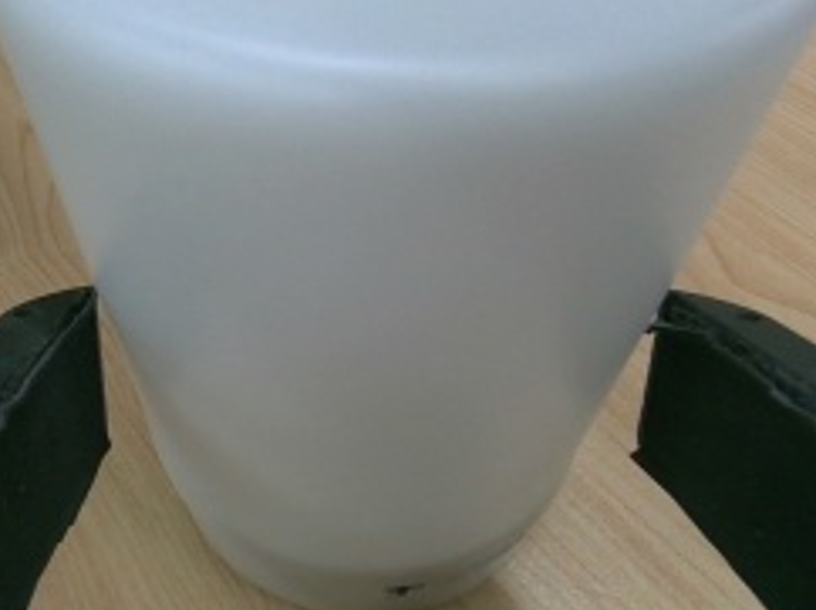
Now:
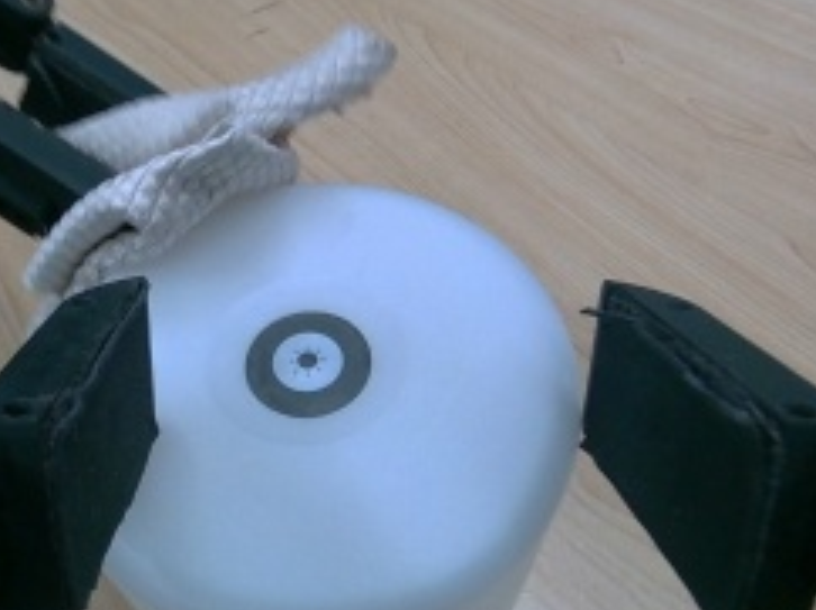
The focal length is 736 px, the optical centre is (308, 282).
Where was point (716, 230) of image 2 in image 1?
[800, 69]
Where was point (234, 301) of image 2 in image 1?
out of view
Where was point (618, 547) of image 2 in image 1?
hidden
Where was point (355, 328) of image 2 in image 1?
out of view
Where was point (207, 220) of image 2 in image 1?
out of view
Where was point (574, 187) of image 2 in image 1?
hidden
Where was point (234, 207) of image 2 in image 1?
out of view
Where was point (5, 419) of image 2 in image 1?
on the gripper
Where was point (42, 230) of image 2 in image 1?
moved
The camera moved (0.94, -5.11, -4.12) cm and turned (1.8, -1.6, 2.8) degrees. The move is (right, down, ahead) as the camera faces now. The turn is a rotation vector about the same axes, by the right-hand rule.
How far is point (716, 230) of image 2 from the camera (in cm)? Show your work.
Same point in image 1: (800, 69)
Lens distortion: small
Without the rotation = (800, 69) rotated by (-1.8, 1.6, -2.8) degrees = (815, 66)
Disparity in y = 66 − 230 = -164 px
Pixels from centre = 66 − 282 = -216 px
Depth = (focal length × move down − pixels from centre × move ahead) ÷ disparity = (736 × (-5.11) − (-216) × (-4.12)) ÷ (-164) = (-3760.96 − 889.92) ÷ (-164) = -4650.88 ÷ (-164) = 28.4 cm
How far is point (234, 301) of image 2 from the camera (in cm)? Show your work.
Same point in image 1: out of view, so can't triangulate
Estimated depth ≈ 10.1 cm
